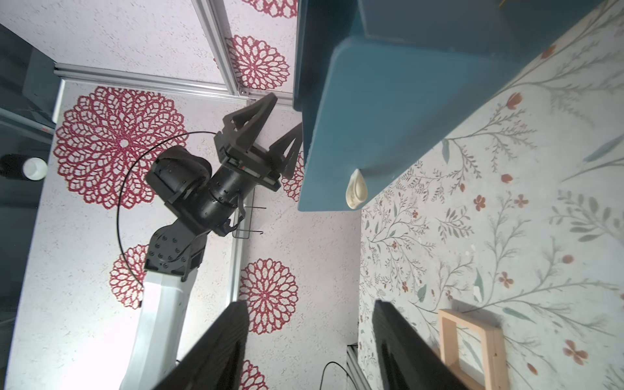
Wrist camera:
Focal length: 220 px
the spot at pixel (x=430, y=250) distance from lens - 33.9 cm
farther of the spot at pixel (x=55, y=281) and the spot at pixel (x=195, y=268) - The spot at pixel (x=55, y=281)
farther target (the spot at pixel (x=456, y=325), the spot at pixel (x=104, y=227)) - The spot at pixel (x=104, y=227)
